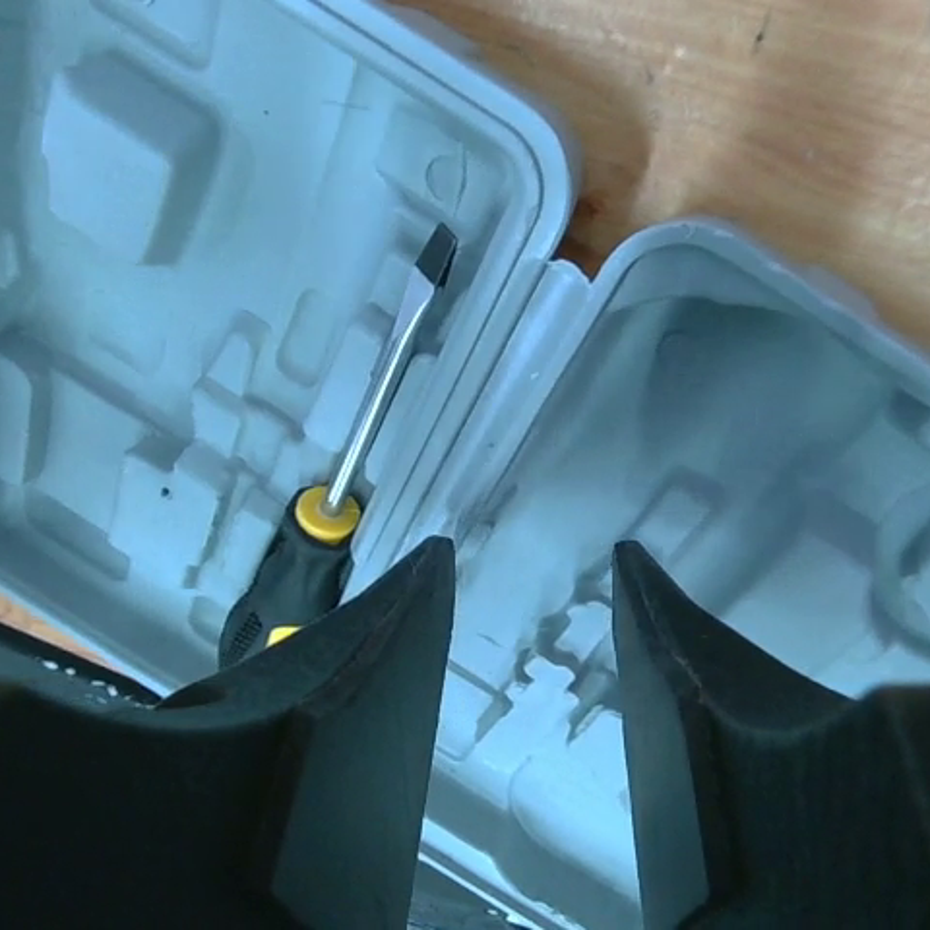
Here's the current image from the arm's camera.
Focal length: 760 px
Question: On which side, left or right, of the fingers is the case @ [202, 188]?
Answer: left

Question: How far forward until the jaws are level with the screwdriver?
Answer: 1.2 cm

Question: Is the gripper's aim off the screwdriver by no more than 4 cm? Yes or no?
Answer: no

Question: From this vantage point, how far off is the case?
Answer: 15.3 cm

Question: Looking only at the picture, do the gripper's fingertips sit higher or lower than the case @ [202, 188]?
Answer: lower

